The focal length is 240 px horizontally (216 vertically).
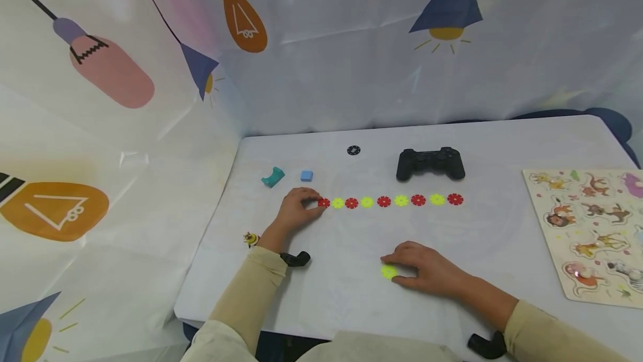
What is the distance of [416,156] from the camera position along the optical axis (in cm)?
59.8

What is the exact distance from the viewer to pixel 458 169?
580 mm

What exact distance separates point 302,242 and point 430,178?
1.190 ft

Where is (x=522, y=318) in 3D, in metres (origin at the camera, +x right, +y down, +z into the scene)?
(0.295, 0.224, 0.359)

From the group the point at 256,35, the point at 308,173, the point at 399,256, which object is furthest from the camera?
the point at 308,173

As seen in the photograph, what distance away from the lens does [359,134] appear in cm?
75.2

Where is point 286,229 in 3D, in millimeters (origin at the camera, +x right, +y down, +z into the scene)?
(-82, 125, 555)

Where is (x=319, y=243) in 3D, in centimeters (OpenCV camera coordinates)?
(-0.4, 16.4, 56.8)

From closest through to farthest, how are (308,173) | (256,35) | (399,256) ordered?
(399,256) < (256,35) < (308,173)

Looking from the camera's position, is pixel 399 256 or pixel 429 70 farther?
pixel 429 70

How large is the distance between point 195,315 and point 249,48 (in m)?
0.69

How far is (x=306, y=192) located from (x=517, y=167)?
50.7 centimetres

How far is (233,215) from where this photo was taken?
26.36 inches

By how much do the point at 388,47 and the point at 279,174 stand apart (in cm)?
44.1

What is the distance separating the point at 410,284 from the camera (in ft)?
1.51

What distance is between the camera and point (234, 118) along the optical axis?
743 millimetres

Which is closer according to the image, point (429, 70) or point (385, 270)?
point (385, 270)

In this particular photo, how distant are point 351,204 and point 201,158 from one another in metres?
0.41

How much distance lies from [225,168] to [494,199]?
70.8 centimetres

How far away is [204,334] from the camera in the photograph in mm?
360

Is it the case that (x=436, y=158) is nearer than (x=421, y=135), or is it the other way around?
(x=436, y=158)

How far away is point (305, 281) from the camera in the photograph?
52.6 cm

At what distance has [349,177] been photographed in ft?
2.17
